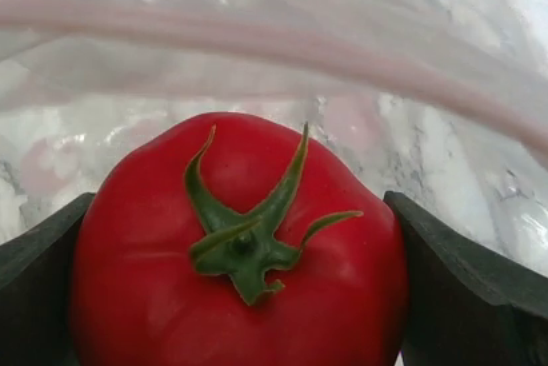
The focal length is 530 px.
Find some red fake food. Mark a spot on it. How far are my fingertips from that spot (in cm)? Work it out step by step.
Where the fingertips would meet: pixel (247, 207), depth ~ 14.9 cm
Red fake food: pixel (240, 302), depth ~ 9.2 cm
Ahead = object depth - fingertip depth = 9.2 - 14.9 = -5.7 cm
Right of the fingertips ~ 0.1 cm
Down from the fingertips ~ 0.9 cm
Distance = sqrt(ahead**2 + right**2 + down**2) = sqrt((-5.7)**2 + 0.1**2 + 0.9**2) = 5.8 cm
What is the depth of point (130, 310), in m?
0.092
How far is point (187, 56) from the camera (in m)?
0.282
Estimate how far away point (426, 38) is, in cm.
28.8
